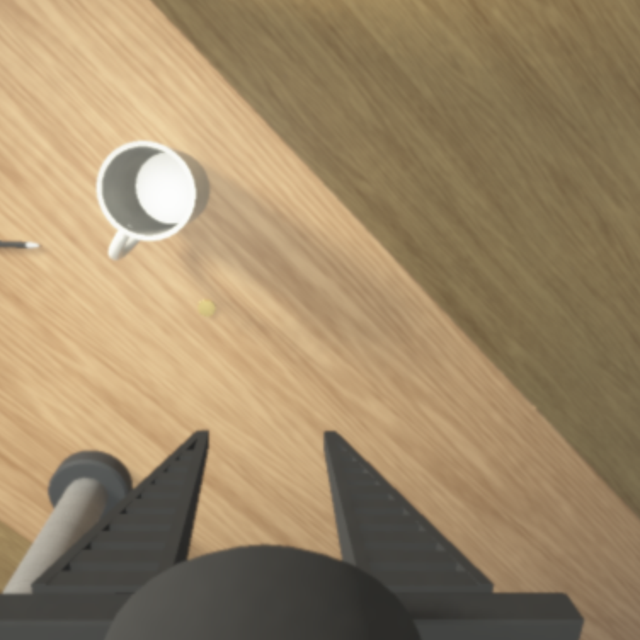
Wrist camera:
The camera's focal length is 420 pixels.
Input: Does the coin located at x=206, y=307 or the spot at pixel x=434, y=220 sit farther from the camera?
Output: spot at pixel x=434, y=220
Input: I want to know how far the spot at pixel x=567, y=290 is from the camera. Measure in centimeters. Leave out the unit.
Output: 130.5
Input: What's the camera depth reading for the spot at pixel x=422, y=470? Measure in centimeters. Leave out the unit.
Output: 54.2
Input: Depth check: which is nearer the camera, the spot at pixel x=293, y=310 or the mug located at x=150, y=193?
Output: mug located at x=150, y=193
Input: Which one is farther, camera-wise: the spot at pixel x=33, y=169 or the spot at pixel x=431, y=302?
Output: spot at pixel x=431, y=302
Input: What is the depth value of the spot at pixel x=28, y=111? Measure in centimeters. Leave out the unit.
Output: 35.2
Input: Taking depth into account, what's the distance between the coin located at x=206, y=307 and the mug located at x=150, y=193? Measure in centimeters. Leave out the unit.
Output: 12.9
